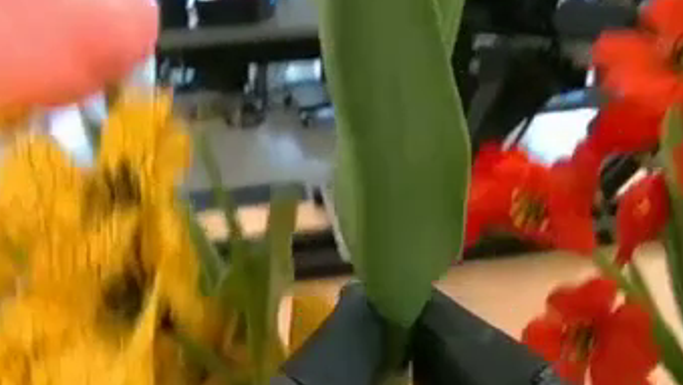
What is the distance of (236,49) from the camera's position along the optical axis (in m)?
1.116

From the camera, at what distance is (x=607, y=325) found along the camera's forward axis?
15.5 centimetres

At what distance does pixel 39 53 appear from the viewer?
0.107 meters

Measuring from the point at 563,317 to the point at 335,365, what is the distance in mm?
99

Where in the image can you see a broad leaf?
(383,107)

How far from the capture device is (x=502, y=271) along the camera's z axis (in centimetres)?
63.2

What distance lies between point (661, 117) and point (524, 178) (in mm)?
46

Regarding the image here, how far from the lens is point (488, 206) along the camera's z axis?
0.188 meters

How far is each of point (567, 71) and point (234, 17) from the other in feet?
2.934

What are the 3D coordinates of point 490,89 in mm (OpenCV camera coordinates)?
(81, -56, 359)

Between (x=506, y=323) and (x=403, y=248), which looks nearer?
(x=403, y=248)

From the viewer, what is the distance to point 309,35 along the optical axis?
3.547ft

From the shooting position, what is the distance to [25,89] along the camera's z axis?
0.108 metres

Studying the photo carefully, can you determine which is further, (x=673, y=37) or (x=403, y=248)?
(x=673, y=37)

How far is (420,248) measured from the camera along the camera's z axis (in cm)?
9.5

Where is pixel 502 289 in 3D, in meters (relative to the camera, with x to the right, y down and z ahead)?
(0.149, 0.090, 0.605)
